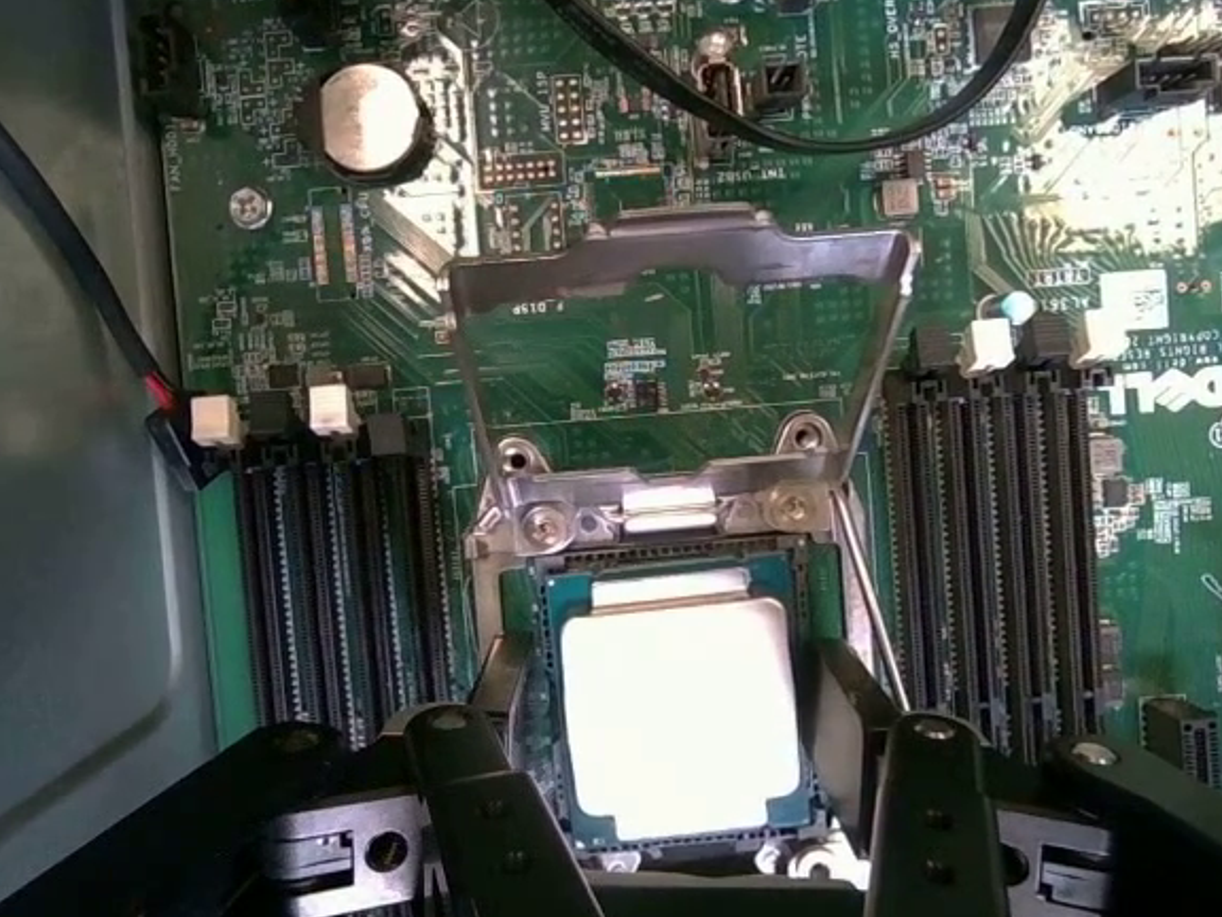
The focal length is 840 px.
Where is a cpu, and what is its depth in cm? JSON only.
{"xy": [677, 733], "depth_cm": 15.6}
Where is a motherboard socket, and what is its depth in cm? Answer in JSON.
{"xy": [648, 495], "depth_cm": 15.8}
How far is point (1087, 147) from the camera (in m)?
0.161
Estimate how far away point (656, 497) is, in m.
0.157
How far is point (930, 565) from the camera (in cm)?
16.1
